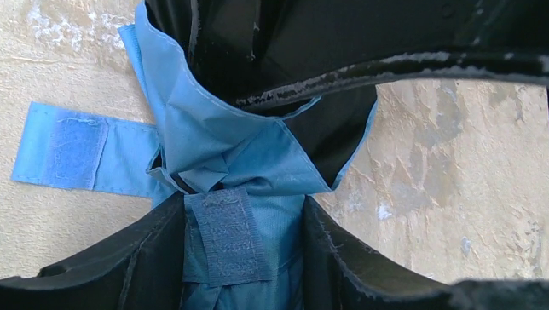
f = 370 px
How much distance separates the camera from the closing strap at column 72, row 148? (in m) Number only.
0.143
Out of the point at column 8, row 146 and the umbrella at column 239, row 157, which one is the farther away?
point at column 8, row 146
depth check: the point at column 308, row 134 vs the point at column 2, row 83, which is farther
point at column 2, row 83
Compute the depth of the point at column 78, row 273 in camera coordinates. (in m) Number only.
0.070
If I'm looking through this camera, how far away is the point at column 246, row 38? (in m) Number only.
0.088
Determine whether the point at column 409, row 256 is positioned at a distance of less than 0.4m from the camera.
yes
what depth is the point at column 297, row 209 at
(in m) Number only.
0.124
